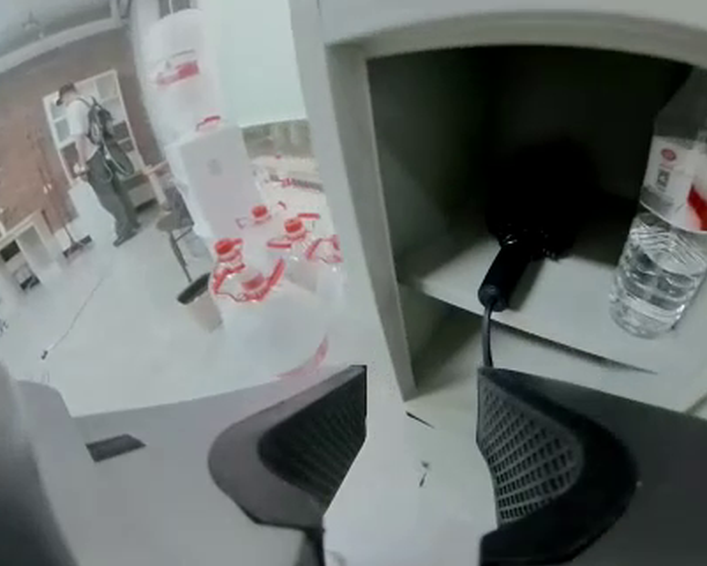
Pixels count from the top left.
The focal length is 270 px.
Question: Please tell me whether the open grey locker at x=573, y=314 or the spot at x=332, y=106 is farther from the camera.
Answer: open grey locker at x=573, y=314

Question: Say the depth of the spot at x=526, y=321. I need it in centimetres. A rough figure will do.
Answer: 21

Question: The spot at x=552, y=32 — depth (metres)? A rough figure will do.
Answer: 0.05

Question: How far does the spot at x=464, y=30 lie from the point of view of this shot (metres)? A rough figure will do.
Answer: 0.07

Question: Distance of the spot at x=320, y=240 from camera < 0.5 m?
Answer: no

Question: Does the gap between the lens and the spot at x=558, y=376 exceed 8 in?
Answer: yes

